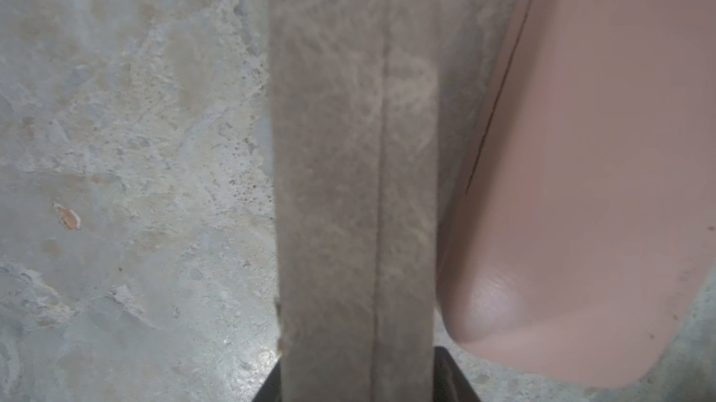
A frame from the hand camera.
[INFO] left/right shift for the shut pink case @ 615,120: 7 centimeters to the right
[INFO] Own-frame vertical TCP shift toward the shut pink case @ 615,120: Up
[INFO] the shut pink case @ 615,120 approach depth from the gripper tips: 2 centimeters
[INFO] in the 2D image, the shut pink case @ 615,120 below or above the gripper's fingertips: Above
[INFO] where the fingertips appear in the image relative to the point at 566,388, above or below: Above
